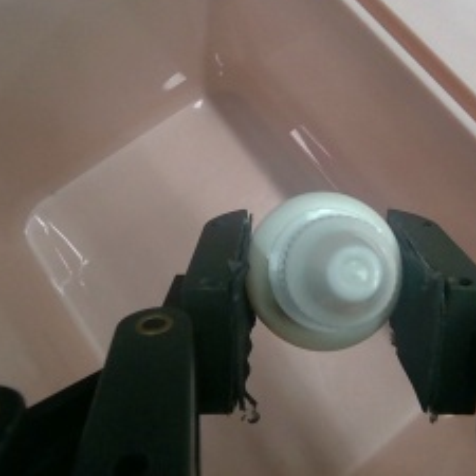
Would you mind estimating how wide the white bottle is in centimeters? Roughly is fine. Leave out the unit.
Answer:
3
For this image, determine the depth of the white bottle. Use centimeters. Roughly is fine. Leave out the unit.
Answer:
8
